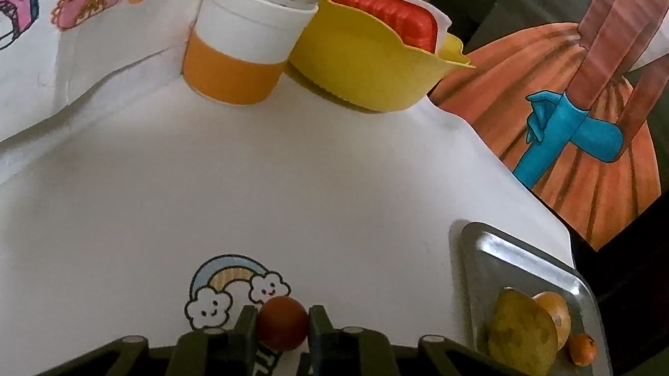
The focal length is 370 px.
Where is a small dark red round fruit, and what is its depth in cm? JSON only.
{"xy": [280, 317], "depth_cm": 13.9}
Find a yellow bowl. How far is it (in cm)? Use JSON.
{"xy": [347, 51], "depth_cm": 28.0}
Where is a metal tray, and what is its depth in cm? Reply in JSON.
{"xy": [500, 261], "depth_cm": 28.7}
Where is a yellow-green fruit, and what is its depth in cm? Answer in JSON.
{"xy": [522, 335], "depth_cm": 18.1}
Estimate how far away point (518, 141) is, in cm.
63.1
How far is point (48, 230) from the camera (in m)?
0.15
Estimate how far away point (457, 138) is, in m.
0.42
